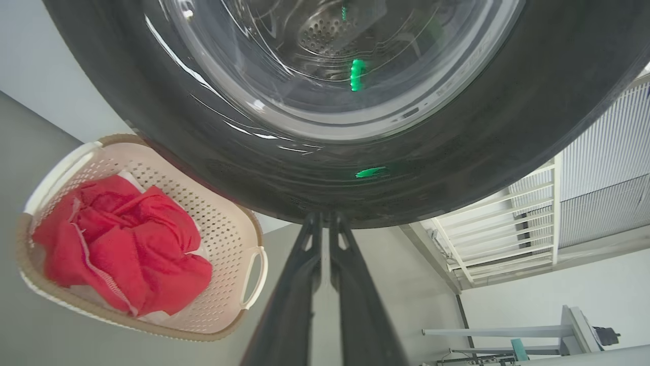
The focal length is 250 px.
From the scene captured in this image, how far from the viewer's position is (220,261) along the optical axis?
0.522 meters

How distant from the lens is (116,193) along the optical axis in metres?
0.370

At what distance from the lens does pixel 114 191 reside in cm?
36.8

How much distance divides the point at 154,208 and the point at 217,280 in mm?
196

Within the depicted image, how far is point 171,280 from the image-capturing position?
0.393 meters

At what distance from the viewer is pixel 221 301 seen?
456 mm

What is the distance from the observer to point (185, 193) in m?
0.442

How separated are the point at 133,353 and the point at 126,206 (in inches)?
9.16

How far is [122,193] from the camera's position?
377 millimetres

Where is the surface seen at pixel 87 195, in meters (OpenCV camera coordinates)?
(-0.341, 0.001, 0.340)

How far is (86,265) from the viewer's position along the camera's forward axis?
0.293 metres

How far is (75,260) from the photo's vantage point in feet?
0.943

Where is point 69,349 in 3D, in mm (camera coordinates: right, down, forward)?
(-349, 211, 311)

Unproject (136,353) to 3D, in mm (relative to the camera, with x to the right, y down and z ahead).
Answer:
(-302, 254, 377)
